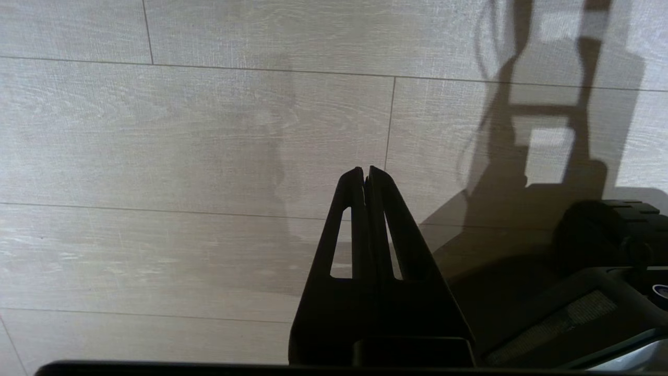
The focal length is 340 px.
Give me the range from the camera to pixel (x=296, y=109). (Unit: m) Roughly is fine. approx. 0.42 meters
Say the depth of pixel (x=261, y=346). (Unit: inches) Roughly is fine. approx. 23 inches
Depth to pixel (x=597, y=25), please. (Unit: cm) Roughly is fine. approx. 37 centimeters
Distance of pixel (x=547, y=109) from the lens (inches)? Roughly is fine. approx. 16 inches
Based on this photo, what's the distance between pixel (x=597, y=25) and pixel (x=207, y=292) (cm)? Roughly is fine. approx. 62 centimeters
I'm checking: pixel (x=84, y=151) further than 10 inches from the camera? yes
